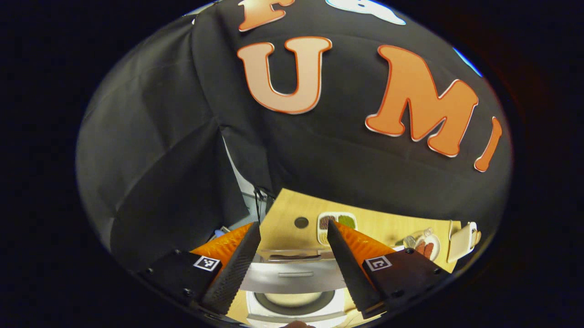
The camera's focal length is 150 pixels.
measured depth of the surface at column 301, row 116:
0.451 m
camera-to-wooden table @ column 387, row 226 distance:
0.465 m
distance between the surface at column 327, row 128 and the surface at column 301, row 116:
0.095 m
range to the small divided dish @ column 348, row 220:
0.510 m
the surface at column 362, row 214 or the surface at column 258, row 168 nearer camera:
the surface at column 362, row 214
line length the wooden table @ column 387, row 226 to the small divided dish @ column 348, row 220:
0.188 m
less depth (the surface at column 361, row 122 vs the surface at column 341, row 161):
the surface at column 361, row 122
